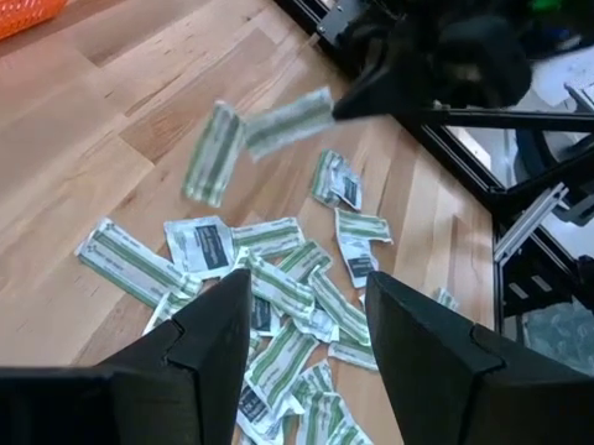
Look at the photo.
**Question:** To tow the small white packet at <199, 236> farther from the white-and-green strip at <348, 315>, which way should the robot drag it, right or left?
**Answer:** left

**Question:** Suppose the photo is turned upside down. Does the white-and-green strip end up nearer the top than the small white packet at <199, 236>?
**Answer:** yes

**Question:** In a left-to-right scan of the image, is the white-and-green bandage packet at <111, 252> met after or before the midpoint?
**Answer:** before

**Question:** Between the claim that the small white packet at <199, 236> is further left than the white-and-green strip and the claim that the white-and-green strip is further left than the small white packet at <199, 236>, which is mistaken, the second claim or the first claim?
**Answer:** the second claim

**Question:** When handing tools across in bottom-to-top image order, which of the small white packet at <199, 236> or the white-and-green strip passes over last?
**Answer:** the small white packet

